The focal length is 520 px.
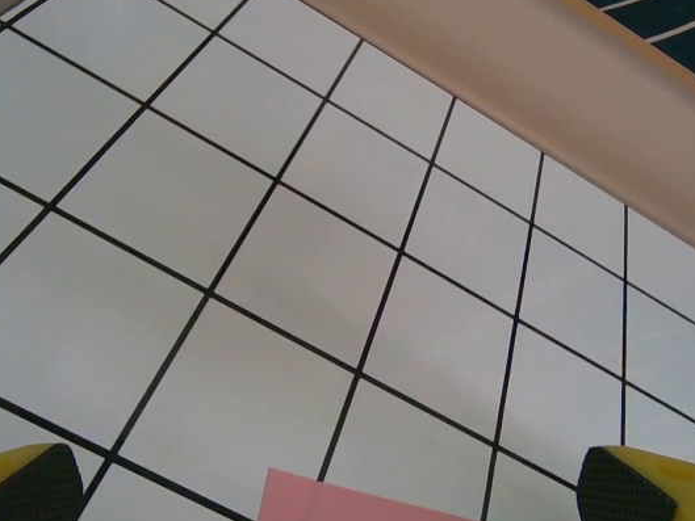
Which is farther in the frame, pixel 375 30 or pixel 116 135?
pixel 375 30

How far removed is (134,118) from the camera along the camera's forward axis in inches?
13.15

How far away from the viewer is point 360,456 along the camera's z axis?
0.933ft

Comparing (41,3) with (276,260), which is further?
(41,3)

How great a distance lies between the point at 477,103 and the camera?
19.65 inches

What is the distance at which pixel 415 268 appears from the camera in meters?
0.369

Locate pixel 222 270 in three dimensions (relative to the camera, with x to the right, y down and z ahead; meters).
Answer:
(-0.074, 0.006, 0.306)

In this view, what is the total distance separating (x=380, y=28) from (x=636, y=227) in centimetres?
30.6

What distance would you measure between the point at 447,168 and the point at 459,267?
3.75 inches

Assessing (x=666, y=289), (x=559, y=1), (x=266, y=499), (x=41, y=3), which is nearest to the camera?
(x=266, y=499)

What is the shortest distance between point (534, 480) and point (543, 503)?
1.3 centimetres

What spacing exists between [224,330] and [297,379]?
0.050 metres

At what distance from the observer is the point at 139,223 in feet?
0.981

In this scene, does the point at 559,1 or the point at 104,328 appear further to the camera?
the point at 559,1

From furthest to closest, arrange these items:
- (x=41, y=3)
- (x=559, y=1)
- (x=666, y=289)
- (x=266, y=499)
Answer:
1. (x=666, y=289)
2. (x=559, y=1)
3. (x=41, y=3)
4. (x=266, y=499)

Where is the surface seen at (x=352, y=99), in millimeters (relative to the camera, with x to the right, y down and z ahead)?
(4, -132, 432)

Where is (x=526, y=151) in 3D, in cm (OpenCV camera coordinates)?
(16.6, -10.1, 49.5)

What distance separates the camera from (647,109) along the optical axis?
47.6 cm

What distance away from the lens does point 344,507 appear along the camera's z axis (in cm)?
26.7

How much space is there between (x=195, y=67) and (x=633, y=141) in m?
0.399

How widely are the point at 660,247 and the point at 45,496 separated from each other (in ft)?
1.811

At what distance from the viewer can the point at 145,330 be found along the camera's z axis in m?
0.270

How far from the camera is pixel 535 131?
0.510m
